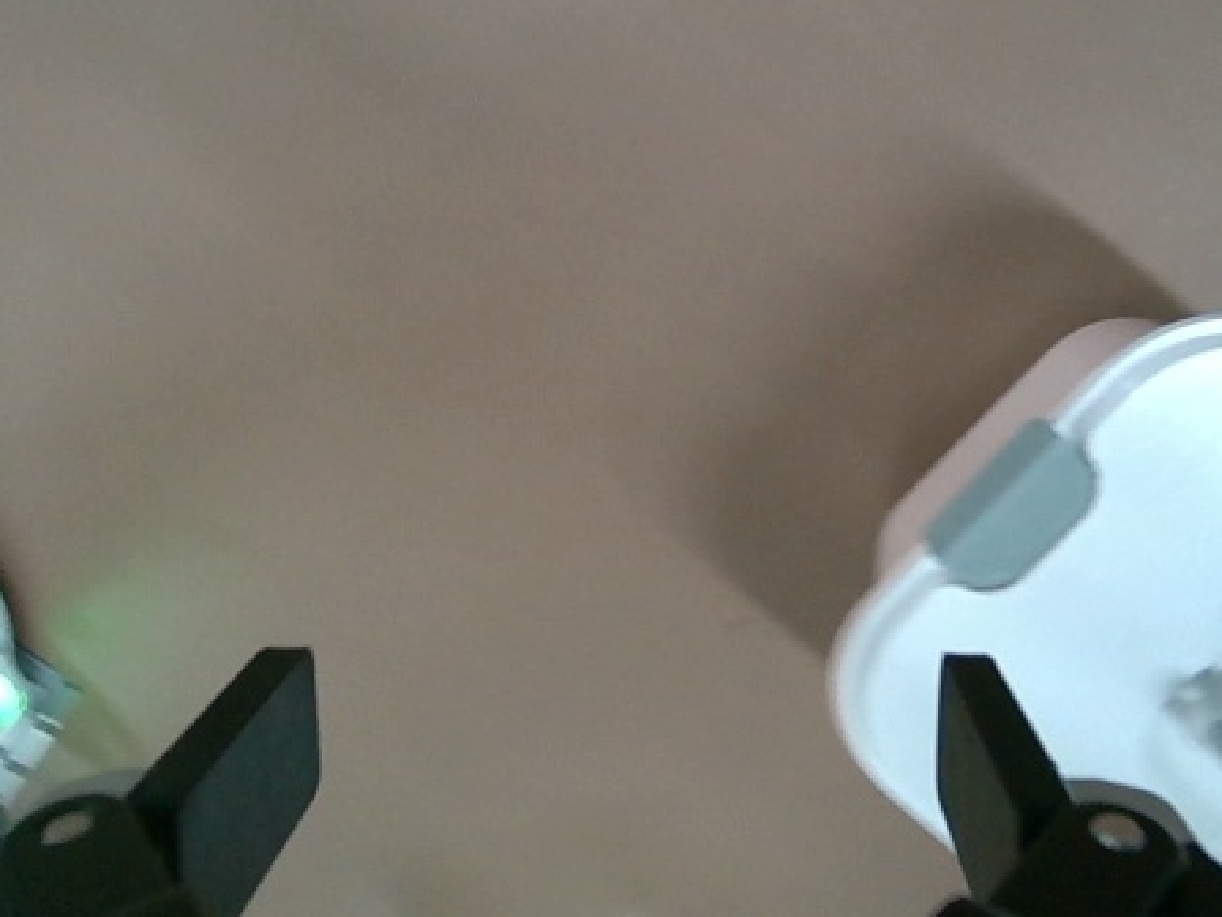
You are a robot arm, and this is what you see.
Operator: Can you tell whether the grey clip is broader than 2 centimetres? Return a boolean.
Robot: True
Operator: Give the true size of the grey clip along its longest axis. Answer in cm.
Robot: Around 6.9 centimetres
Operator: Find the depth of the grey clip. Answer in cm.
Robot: Around 37.8 centimetres
